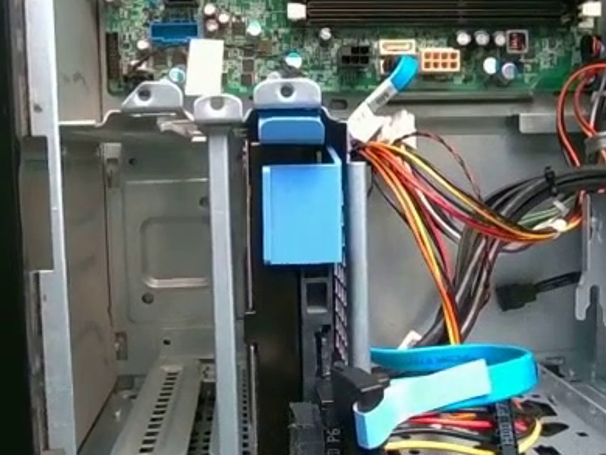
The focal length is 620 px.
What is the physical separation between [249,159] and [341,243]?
0.033 metres

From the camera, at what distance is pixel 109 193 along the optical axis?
1.003ft

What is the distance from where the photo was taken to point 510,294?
32.7 cm

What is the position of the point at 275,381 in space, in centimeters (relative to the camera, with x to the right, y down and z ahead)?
(-0.7, 4.2, 17.0)

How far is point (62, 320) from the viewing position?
14.9 centimetres

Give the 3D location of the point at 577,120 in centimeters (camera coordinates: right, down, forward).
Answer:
(13.5, -5.3, 29.9)

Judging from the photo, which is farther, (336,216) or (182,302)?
(182,302)

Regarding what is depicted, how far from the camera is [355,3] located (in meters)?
0.286

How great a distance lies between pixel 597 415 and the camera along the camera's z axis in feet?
0.881

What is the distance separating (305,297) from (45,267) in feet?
0.217

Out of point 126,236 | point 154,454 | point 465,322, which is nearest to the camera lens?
point 154,454

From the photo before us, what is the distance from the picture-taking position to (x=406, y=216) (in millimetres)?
249

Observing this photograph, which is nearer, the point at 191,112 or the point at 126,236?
the point at 191,112

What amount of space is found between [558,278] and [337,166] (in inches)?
8.24

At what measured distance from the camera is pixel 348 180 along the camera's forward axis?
168 millimetres

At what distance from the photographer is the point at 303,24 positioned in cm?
28.7

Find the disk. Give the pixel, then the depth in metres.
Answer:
[300, 213], 0.160 metres

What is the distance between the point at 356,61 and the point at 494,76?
2.81 inches
